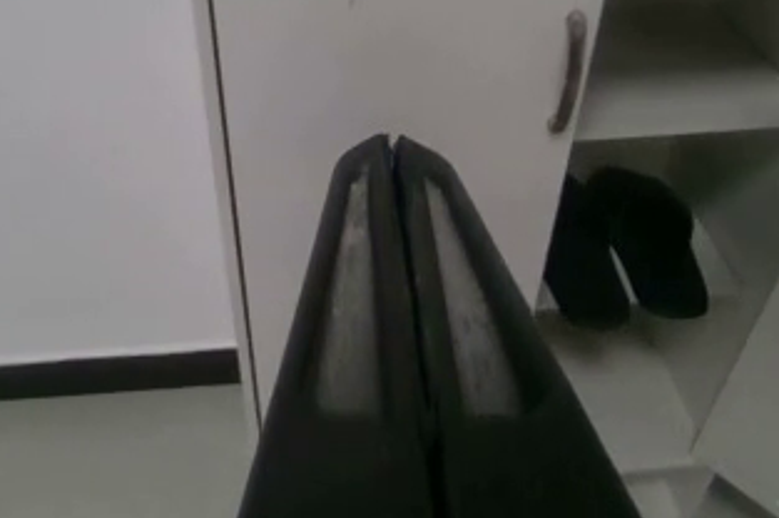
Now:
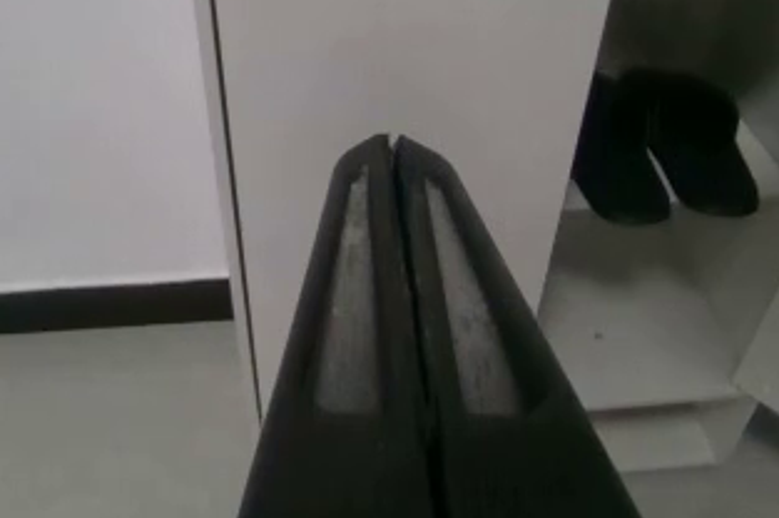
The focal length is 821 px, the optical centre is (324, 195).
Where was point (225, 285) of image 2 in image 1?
[232, 353]
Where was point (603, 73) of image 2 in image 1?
[572, 182]
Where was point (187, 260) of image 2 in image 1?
[197, 332]
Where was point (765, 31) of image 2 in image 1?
[717, 144]
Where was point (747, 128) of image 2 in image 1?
[702, 230]
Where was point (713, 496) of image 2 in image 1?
out of view
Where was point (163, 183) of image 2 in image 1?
[176, 267]
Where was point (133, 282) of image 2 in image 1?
[147, 352]
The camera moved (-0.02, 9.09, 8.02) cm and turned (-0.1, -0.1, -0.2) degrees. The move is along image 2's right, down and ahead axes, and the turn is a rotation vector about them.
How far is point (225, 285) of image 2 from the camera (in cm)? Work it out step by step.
Match in image 1: (232, 353)
Lens distortion: small
Without the rotation = (232, 353) rotated by (0.1, 0.1, 0.2) degrees = (233, 351)
Disparity in y = 351 - 285 = 66 px
Pixels from centre = 351 - 195 = 156 px
Depth = (focal length · move down - pixels from centre · move ahead) / disparity = (821 · 9.09 - 156 · 8.02) / 66 = (7462.89 - 1251.12) / 66 = 6211.77 / 66 = 94.1 cm
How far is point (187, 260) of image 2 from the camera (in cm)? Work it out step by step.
Match in image 1: (197, 332)
Lens distortion: small
Without the rotation = (197, 332) rotated by (0.1, 0.1, 0.2) degrees = (198, 330)
Disparity in y = 330 - 260 = 70 px
Pixels from centre = 330 - 195 = 135 px
Depth = (focal length · move down - pixels from centre · move ahead) / disparity = (821 · 9.09 - 135 · 8.02) / 70 = (7462.89 - 1082.7) / 70 = 6380.19 / 70 = 91.1 cm
